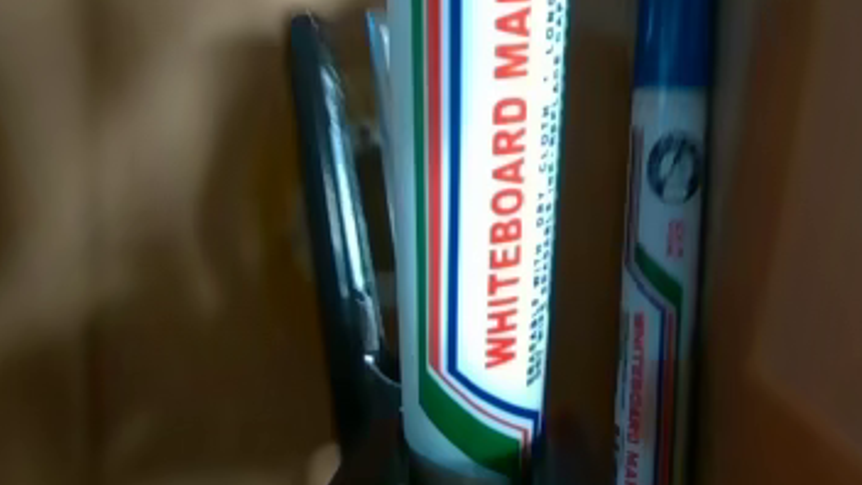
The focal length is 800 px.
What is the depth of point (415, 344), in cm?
7.9
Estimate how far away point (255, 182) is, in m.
0.171
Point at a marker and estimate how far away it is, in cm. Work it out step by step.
Position in the image: (669, 157)
Opposite edges: (624, 229), (702, 234)
Span in the image = sqrt((702 - 624)**2 + (234 - 229)**2) = 78 px
True span ~ 1.5 cm
Distance = focal length * true span / span in the image = 800 * 1.5 / 78 = 15.4 cm
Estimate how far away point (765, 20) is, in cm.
13.3
